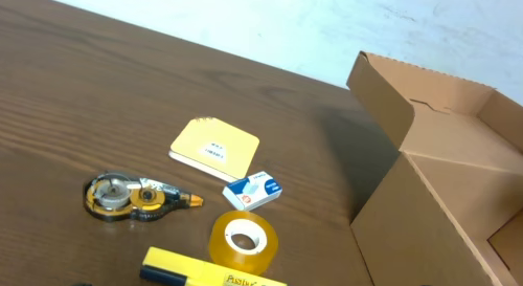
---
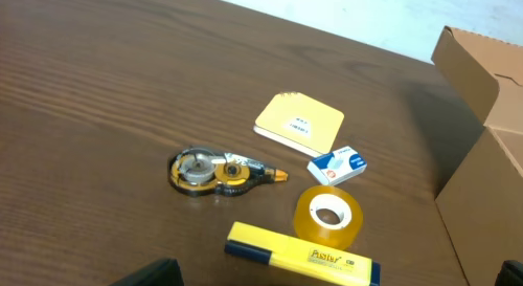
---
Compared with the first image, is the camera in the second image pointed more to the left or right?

Left

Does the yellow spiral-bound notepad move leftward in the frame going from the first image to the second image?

No

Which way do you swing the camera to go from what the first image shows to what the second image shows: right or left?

Left

